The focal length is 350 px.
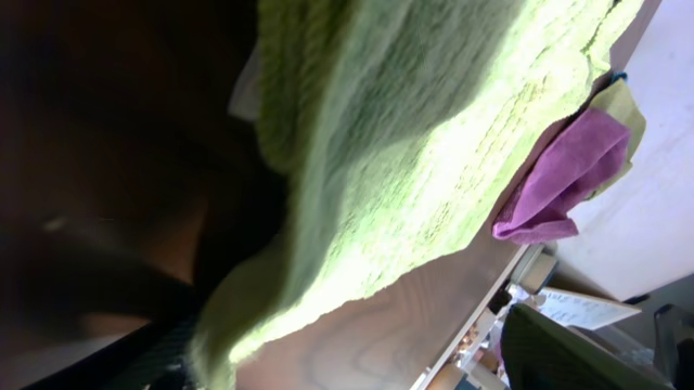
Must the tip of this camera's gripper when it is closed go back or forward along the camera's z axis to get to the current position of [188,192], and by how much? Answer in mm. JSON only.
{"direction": "back", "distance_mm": 20}

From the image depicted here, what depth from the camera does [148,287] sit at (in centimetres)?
8.1

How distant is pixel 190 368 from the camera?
0.090m

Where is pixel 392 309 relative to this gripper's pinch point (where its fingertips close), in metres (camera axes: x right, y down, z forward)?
(0.033, 0.053, 0.174)

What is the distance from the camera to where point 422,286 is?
0.304 meters

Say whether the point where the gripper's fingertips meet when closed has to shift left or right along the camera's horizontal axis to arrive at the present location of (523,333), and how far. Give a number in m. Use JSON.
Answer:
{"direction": "right", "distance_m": 0.043}

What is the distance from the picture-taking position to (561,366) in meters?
0.070

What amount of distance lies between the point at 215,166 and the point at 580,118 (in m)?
0.449

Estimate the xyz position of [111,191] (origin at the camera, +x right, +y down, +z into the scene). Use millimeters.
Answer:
(-43, -1, 63)

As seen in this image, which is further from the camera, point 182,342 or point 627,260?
point 627,260

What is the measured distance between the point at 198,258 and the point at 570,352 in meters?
0.084

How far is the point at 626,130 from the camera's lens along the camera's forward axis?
15.58 inches

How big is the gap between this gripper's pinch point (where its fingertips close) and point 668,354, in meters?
0.349

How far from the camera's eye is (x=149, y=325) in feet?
0.249

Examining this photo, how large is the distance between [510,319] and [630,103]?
558mm

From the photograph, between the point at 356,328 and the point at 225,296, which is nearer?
the point at 225,296

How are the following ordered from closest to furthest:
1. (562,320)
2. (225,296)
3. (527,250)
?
(225,296), (527,250), (562,320)

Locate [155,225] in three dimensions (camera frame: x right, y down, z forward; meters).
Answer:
(-0.041, 0.006, 0.073)

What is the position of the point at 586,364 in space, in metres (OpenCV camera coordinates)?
(0.043, 0.031, 0.063)

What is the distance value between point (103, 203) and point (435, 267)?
27.1 centimetres

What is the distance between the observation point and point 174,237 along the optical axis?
79 millimetres

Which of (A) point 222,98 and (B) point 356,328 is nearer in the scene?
(A) point 222,98

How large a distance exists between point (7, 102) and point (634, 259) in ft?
4.370

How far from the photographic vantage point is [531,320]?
82 millimetres

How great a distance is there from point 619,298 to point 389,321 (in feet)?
4.575

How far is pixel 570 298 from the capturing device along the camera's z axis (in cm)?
134.8

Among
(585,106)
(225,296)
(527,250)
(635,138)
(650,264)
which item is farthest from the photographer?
(527,250)
